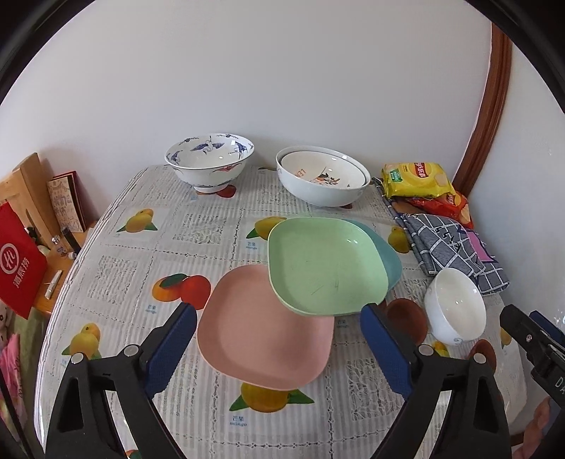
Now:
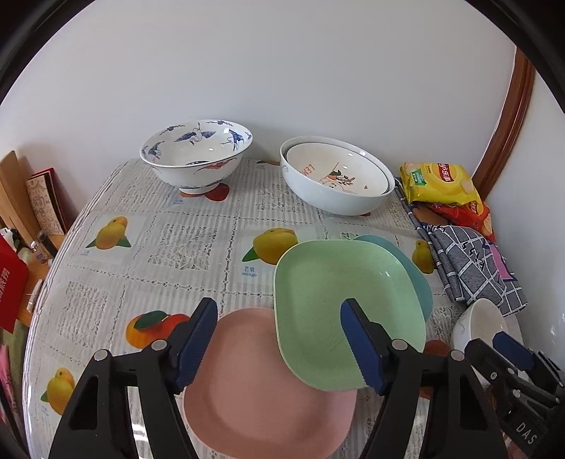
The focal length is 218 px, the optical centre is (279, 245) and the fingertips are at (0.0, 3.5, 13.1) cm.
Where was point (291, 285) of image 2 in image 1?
[281, 248]
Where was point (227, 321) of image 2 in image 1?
[233, 274]
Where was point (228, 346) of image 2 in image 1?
[234, 292]
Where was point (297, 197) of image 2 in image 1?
[290, 194]
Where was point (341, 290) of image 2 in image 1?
[320, 254]
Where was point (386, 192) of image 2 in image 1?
[362, 186]
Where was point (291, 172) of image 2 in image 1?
[285, 174]
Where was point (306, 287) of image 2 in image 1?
[292, 250]
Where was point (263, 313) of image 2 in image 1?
[261, 268]
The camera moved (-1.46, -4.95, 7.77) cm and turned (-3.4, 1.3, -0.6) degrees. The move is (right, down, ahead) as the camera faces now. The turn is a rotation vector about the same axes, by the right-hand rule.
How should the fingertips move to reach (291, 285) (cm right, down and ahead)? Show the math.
Match in image 1: (281, 248)
Lens distortion: small
Corrected for the turn = (281, 248) rotated by (3.4, -1.3, 0.6) degrees = (276, 235)
Disparity in y = 235 - 285 = -50 px
Pixels from centre = 235 - 245 = -10 px
Depth = (focal length × move down - pixels from centre × move ahead) / disparity = (218 × (-4.95) - (-10) × 7.77) / (-50) = (-1079.1 - (-77.7)) / (-50) = -1001.4 / (-50) = 20.0 cm
Right of the camera = (x - centre x) × depth / focal length = (291 - 279) × 20.0 / 218 = 1.1 cm
Down from the camera = (y - centre y) × depth / focal length = (285 - 245) × 20.0 / 218 = 3.7 cm
From the fingertips = (right, down, depth) - fingertips = (1.1, 3.7, 20.0) - (0.0, 3.5, 13.1) = (1.1, 0.2, 6.9) cm
If I closed now, would that point be between the fingertips? no
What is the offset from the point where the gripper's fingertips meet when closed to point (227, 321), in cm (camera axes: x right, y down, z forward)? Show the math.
Match in image 1: (233, 274)
Lens distortion: too large to triangulate
Depth by eye ≈ 18.2 cm
Right of the camera ≈ -4.6 cm
Down from the camera ≈ 6.7 cm
From the fingertips = (right, down, depth) - fingertips = (-4.6, 6.7, 18.2) - (0.0, 3.5, 13.1) = (-4.6, 3.2, 5.1) cm
If I closed now, would that point be between the fingertips? no
